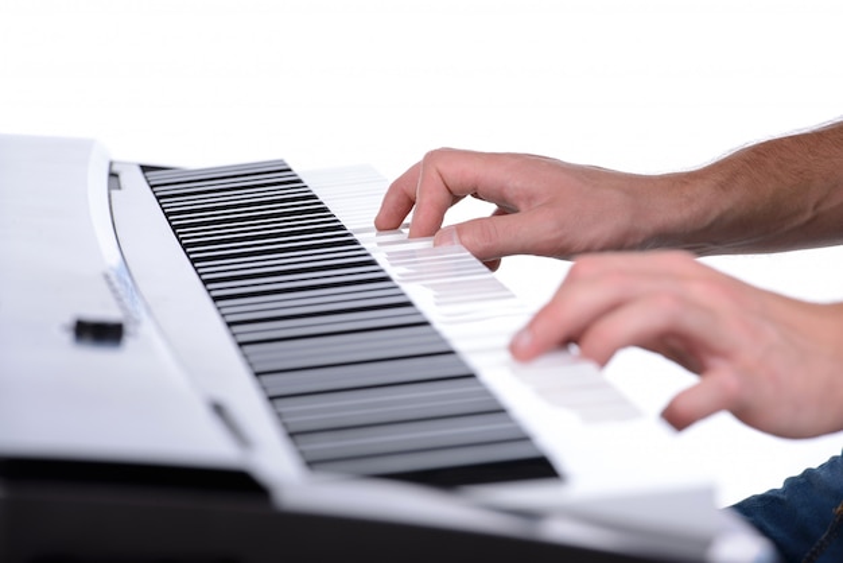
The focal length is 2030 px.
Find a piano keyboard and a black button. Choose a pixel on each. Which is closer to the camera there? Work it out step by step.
Piano keyboard: pixel (342, 327), depth: about 105.9 cm
Black button: pixel (98, 332), depth: about 95.5 cm
Compare the depths: 95.5 < 105.9
Closer: black button
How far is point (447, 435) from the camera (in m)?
0.913
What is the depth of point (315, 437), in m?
0.905
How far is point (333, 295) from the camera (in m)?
1.124
